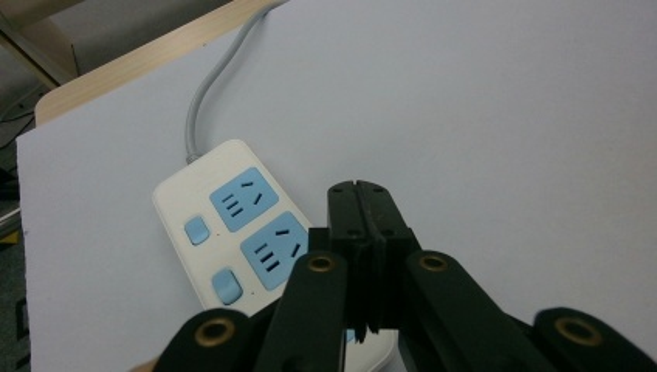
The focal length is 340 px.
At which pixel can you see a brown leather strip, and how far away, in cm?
Brown leather strip not visible

Is distance camera to the power strip near (x=233, y=233) smaller than 15 centimetres? Return a boolean.
False

